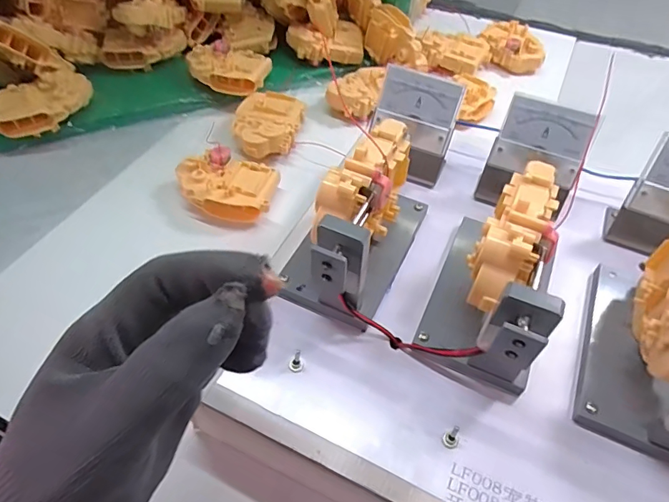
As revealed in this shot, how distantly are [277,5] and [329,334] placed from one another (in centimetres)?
45.0

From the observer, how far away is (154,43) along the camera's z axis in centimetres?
54.9

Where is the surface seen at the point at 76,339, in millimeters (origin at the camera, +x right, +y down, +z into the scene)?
(-92, 32, 163)

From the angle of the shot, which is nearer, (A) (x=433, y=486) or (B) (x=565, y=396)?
(A) (x=433, y=486)

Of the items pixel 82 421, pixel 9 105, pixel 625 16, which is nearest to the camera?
pixel 82 421

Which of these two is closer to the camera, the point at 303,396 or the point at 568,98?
the point at 303,396

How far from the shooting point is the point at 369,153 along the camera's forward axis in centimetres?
27.9

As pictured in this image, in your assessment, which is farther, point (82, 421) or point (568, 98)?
point (568, 98)

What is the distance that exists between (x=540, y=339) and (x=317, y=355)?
0.13m

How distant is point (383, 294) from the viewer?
310 mm

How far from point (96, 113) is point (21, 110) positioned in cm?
7.0

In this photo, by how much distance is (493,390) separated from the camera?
26.9 cm

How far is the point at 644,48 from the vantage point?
68.2cm

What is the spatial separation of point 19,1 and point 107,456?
0.55 m

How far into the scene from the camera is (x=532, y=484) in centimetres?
23.9

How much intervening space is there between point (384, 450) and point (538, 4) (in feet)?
2.67

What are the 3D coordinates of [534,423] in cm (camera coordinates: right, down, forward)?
(11.3, 9.8, 25.8)

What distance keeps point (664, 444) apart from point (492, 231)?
14.5 cm

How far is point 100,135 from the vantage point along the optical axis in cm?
51.1

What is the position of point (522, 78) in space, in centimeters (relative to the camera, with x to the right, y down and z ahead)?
(25.5, -23.4, 62.0)

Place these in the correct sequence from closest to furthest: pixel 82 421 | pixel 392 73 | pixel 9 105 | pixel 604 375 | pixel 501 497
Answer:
1. pixel 82 421
2. pixel 501 497
3. pixel 604 375
4. pixel 392 73
5. pixel 9 105

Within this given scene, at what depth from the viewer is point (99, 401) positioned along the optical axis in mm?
147

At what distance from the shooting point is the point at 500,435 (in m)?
0.25
